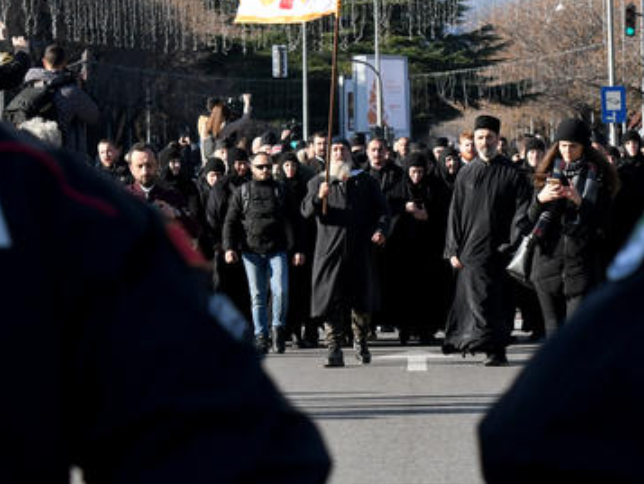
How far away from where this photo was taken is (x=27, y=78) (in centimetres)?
1320

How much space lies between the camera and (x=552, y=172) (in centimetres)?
1733

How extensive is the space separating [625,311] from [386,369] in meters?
16.5

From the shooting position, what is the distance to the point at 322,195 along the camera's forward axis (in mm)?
19305

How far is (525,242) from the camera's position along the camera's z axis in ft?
56.7

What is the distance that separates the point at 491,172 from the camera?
1827cm

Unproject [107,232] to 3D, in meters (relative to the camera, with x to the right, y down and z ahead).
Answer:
(-0.19, -0.01, 2.19)

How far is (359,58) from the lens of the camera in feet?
193

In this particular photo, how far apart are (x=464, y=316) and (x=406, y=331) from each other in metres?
3.23

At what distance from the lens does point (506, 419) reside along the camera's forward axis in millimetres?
2311

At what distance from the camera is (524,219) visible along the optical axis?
697 inches

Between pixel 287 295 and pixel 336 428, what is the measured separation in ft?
19.6

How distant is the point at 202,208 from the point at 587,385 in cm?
1869

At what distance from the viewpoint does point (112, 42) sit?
7921 cm

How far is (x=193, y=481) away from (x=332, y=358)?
16.7 m

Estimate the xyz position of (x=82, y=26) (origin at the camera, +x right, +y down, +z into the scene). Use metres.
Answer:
(-7.44, -6.69, 74.85)

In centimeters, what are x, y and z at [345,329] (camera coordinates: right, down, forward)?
(20, 73, 1991)
